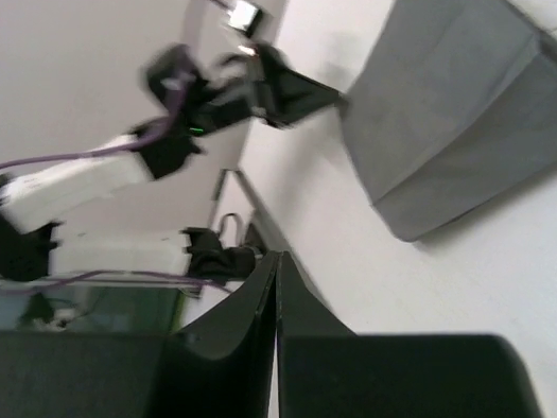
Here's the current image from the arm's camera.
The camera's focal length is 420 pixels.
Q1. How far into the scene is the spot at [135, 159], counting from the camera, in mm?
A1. Approximately 528 millimeters

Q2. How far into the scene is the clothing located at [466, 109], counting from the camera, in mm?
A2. Approximately 328 millimeters

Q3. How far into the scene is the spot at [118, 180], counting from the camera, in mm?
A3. Approximately 537 millimeters

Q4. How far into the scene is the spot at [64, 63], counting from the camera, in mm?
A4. Approximately 800 millimeters

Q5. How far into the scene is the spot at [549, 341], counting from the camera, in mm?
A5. Approximately 298 millimeters

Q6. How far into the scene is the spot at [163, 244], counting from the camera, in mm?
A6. Approximately 659 millimeters

